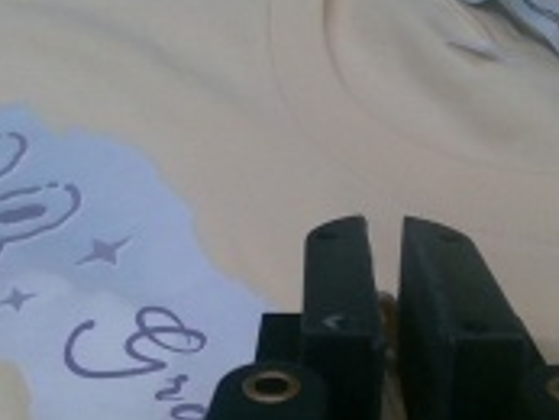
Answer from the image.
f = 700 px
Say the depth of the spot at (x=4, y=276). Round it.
~19 centimeters

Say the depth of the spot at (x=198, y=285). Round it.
~18 centimeters

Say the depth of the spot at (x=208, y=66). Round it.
~23 centimeters

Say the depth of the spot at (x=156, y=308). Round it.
~18 centimeters

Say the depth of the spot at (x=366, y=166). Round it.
~19 centimeters

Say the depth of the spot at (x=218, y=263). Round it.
~18 centimeters

